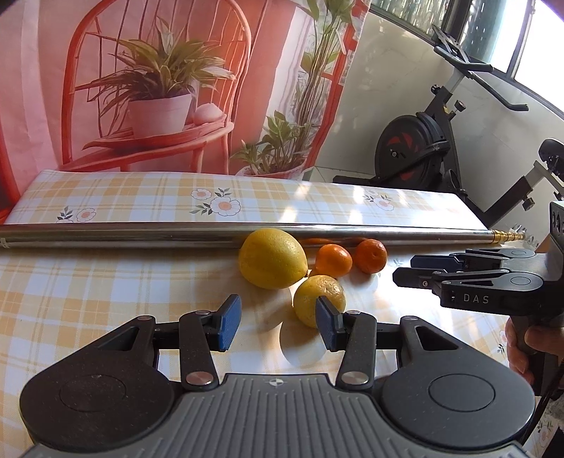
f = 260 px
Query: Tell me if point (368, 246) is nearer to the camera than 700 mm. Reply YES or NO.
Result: YES.
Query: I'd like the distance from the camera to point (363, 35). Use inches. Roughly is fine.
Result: Roughly 39 in.
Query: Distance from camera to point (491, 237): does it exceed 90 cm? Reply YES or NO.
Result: NO.
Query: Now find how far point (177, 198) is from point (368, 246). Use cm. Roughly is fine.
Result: Roughly 24 cm.
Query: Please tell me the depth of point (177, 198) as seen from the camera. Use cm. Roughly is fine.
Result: Roughly 32 cm.
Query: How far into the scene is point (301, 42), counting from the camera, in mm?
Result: Roughly 575 mm.
